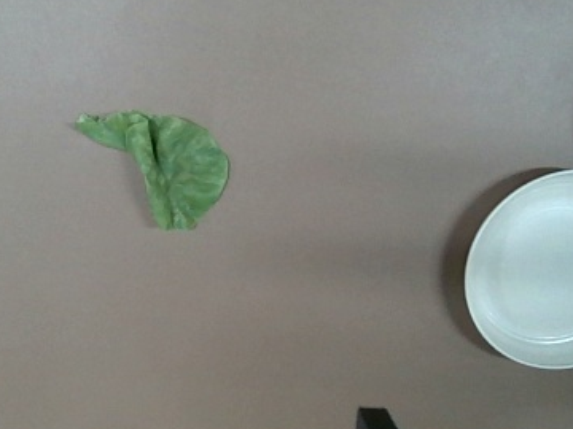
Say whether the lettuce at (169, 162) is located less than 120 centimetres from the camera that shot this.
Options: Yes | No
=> Yes
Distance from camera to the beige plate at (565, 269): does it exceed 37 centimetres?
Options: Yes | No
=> Yes
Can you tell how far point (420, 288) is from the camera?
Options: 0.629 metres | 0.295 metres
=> 0.629 metres
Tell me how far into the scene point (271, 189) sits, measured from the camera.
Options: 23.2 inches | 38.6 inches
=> 23.2 inches
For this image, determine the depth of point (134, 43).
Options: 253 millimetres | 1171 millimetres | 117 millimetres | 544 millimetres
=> 544 millimetres
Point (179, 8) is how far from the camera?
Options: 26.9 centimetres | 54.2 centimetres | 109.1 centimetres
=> 54.2 centimetres
